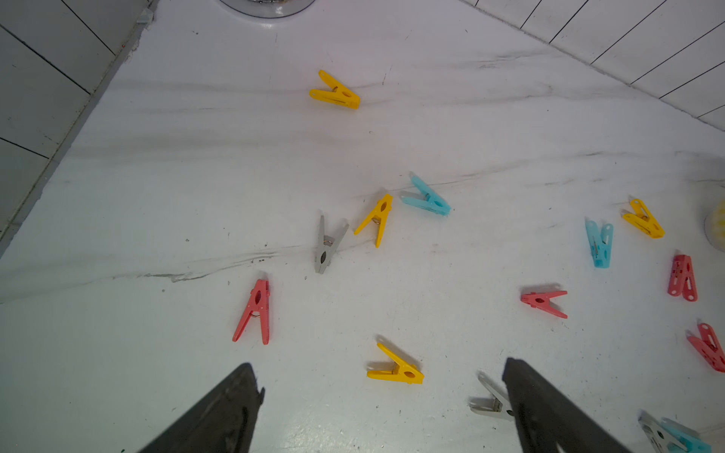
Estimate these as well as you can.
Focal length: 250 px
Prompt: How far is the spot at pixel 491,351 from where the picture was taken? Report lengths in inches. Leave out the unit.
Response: 11.0

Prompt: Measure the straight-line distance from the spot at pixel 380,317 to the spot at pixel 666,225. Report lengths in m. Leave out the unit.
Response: 0.422

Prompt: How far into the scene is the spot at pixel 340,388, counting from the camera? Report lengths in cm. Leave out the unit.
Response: 24.7

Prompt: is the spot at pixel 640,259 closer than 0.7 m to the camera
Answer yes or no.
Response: yes

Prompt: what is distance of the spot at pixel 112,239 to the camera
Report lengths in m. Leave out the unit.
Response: 0.235

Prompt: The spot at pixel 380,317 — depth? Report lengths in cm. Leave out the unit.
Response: 26.5

